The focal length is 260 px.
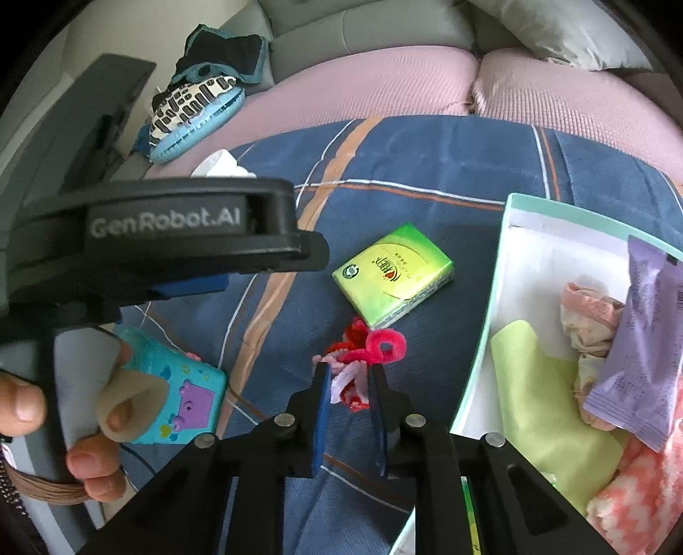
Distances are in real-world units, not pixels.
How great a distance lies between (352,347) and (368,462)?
0.069 meters

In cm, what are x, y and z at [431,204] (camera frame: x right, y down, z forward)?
(6.6, -7.5, 18.7)

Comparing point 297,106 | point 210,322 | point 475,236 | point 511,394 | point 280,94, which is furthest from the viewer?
point 280,94

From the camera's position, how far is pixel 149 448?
195 mm

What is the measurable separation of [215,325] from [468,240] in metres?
0.226

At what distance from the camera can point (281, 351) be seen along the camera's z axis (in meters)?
0.186

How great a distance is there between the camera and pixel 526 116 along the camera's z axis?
0.217 metres

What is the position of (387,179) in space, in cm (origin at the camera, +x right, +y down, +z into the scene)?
(3.7, -10.9, 21.5)

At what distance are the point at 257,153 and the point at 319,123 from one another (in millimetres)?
113

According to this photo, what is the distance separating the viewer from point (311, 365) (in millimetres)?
172

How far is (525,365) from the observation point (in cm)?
10.9

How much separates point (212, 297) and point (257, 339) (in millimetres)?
85

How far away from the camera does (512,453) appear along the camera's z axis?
0.057 m

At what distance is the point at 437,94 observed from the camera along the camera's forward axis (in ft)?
0.988

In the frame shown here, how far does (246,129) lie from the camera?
1.613 feet

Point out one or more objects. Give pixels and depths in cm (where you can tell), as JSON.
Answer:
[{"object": "lilac packet", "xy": [640, 342]}, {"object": "green tissue pack", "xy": [392, 273], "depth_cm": 15.3}, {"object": "blue plaid blanket", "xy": [426, 171], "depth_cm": 20.3}, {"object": "teal pouch", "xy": [175, 389], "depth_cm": 14.7}]

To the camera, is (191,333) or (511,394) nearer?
(511,394)

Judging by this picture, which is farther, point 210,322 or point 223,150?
point 210,322
